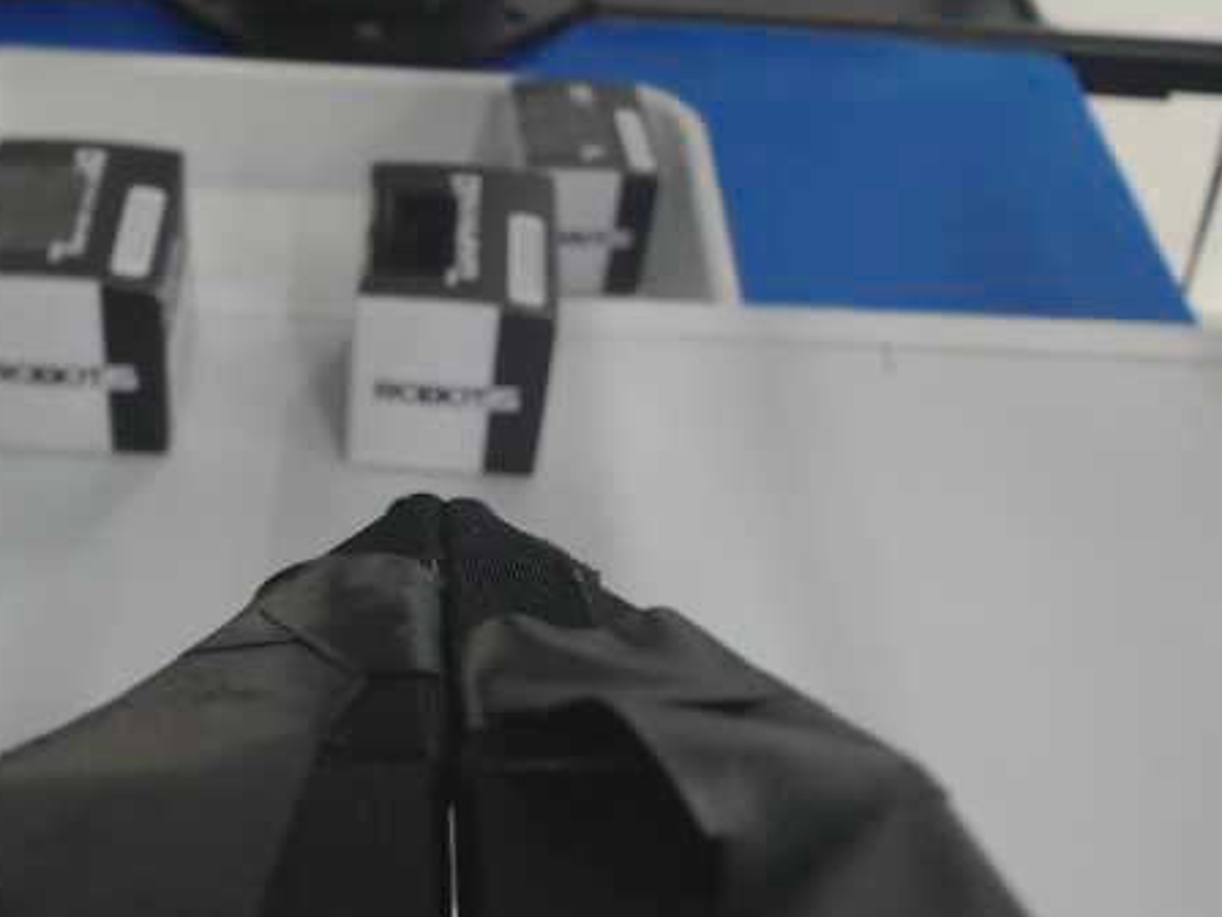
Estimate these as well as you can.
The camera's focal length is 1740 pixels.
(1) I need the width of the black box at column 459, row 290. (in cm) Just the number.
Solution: 4.6
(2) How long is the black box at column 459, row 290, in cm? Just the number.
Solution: 7.7
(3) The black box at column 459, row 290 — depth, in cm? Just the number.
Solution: 40.9
